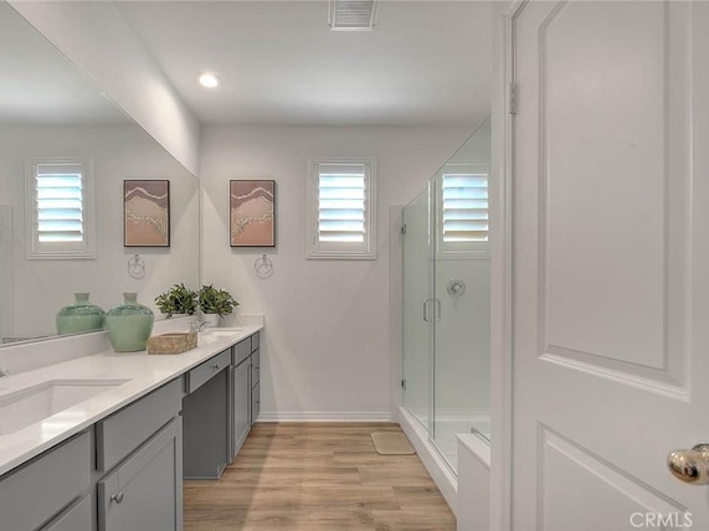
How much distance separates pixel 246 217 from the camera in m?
3.47

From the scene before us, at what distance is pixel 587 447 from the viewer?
89 centimetres

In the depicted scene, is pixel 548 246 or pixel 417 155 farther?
pixel 417 155

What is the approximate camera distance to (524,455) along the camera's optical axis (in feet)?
3.76

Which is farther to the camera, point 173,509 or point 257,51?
point 257,51

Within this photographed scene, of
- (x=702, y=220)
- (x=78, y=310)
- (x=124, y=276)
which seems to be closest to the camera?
(x=702, y=220)

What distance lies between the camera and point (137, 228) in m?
2.38

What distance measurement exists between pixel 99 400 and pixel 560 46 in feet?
5.03

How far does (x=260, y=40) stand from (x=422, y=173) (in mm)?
1794

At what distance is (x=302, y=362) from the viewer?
11.4ft

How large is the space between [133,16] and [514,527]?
2.87 metres

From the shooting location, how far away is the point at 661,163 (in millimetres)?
725

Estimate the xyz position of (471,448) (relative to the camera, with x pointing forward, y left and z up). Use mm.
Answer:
(1639, -474, -747)

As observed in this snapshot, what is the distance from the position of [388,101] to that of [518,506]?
279 centimetres

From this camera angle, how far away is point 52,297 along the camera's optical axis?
1.65 metres

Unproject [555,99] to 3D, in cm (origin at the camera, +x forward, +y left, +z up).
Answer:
(102, -51, 42)

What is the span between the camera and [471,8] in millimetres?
2129

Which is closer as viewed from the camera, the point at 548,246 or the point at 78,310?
the point at 548,246

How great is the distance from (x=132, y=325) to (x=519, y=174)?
1861mm

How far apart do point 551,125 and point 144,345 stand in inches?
79.7

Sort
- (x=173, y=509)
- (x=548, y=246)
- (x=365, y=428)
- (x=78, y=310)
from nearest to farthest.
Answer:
1. (x=548, y=246)
2. (x=173, y=509)
3. (x=78, y=310)
4. (x=365, y=428)

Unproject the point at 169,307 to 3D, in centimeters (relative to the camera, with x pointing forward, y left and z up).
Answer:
(281, 133, -30)

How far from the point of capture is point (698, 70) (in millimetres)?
662
